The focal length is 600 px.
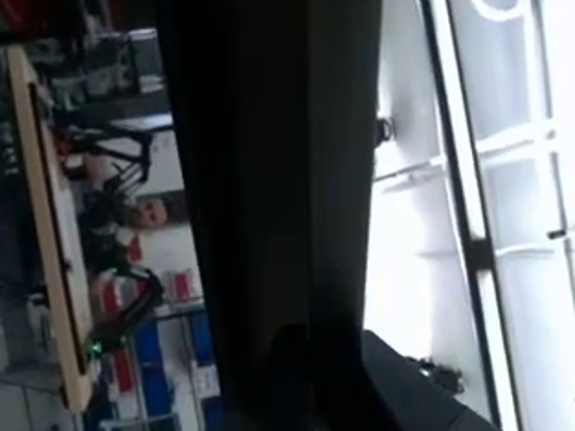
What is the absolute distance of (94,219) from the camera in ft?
8.999

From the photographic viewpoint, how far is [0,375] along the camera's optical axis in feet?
7.239

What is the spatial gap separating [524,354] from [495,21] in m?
2.129

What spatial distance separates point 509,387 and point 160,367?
254.8 cm

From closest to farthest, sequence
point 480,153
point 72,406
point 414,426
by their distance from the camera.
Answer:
point 414,426 → point 72,406 → point 480,153

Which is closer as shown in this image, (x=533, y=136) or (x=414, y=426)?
(x=414, y=426)

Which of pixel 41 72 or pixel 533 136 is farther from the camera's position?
pixel 533 136

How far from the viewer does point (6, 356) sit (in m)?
2.324

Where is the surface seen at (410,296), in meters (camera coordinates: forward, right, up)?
(4.740, 0.978, -0.649)

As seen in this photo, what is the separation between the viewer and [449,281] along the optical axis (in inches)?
167.27

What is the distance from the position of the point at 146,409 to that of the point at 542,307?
2.993 metres

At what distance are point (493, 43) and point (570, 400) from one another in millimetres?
2249

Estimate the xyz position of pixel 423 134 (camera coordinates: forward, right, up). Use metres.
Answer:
(4.299, 0.967, 0.570)

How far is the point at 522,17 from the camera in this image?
356.3 centimetres

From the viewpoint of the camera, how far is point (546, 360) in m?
3.673

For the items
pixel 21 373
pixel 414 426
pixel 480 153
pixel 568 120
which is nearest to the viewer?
pixel 414 426

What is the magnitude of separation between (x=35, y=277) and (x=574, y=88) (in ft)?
9.551

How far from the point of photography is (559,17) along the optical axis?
3.368 metres

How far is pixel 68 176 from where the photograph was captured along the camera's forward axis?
2502 mm

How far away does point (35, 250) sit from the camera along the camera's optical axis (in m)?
2.091

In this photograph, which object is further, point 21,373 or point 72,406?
point 21,373

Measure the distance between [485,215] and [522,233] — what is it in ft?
0.835

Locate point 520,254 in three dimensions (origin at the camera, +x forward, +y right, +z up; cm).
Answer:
(381.5, 148.9, -25.1)
